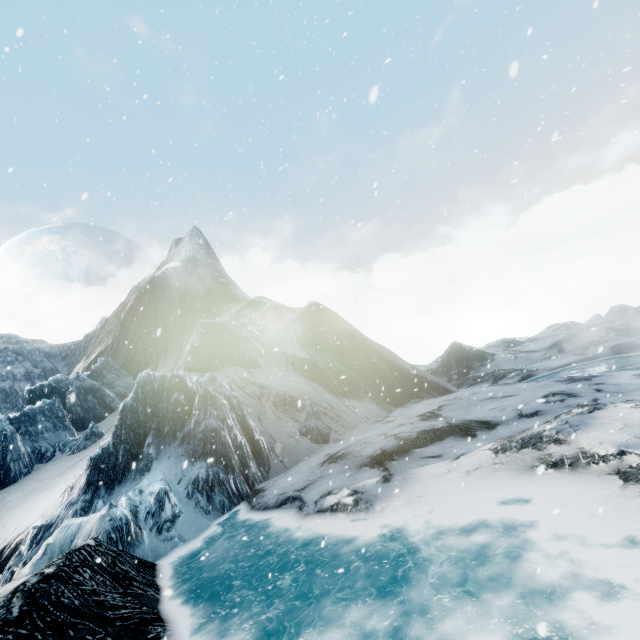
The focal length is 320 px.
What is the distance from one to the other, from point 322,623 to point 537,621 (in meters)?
2.75

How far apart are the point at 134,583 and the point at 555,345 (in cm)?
3527

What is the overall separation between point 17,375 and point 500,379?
242ft

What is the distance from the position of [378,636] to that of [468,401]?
1389cm

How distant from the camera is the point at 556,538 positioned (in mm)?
4641

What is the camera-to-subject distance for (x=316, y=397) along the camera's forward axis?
1872cm

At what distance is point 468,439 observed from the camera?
974 cm

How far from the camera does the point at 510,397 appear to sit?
1463 cm

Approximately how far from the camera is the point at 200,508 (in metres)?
10.1

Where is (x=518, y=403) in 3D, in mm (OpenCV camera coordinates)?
(7851, 3302, 12656)

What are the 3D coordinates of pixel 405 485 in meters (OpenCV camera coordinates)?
(2.13, 4.12, 7.96)

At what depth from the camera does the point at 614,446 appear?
612 centimetres

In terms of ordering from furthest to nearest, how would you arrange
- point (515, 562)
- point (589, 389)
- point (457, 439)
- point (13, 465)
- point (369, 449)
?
1. point (13, 465)
2. point (589, 389)
3. point (369, 449)
4. point (457, 439)
5. point (515, 562)

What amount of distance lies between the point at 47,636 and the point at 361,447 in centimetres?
882

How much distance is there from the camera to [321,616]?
4684 millimetres

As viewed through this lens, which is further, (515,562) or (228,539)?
(228,539)

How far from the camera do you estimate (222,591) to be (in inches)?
243

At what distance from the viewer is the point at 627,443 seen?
606 cm

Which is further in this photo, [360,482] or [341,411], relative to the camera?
[341,411]

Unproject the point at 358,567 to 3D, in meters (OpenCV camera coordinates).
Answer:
(0.67, 4.31, 5.57)

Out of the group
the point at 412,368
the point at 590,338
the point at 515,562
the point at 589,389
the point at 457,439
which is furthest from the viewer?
the point at 590,338

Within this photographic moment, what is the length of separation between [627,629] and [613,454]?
3.70 m

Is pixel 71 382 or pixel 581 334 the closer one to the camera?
pixel 71 382
